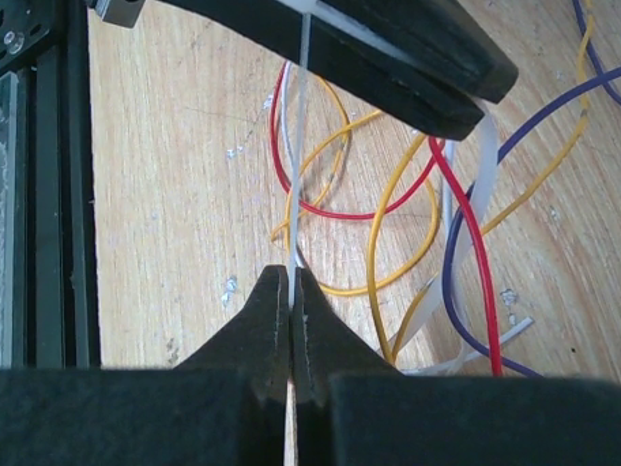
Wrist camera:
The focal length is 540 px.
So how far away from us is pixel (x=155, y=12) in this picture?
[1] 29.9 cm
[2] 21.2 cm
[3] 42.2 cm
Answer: 1
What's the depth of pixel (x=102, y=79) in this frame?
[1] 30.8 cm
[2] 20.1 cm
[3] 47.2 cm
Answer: 1
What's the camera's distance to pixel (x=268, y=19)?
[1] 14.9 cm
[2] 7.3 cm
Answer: 2
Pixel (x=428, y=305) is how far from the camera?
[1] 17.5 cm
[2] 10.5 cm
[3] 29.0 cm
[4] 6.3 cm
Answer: 1
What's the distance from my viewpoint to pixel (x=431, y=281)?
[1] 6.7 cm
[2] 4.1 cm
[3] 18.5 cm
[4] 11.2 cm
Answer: 3
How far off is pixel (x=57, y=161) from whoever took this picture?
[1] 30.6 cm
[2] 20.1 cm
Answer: 1
